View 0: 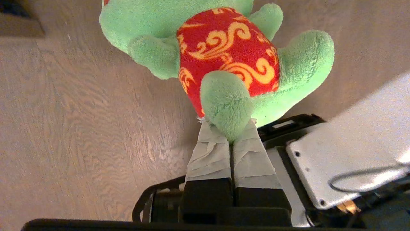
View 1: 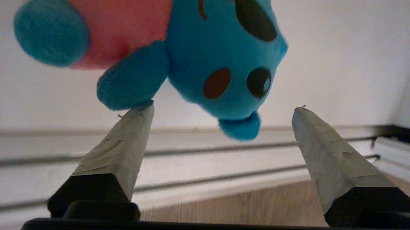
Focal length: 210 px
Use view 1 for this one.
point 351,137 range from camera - 0.371 metres
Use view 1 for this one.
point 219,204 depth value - 0.365 metres
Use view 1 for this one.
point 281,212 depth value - 0.454 metres
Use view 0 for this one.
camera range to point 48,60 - 0.562 metres
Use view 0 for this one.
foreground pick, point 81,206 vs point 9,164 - point 9,164
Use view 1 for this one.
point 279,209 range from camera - 0.448 metres
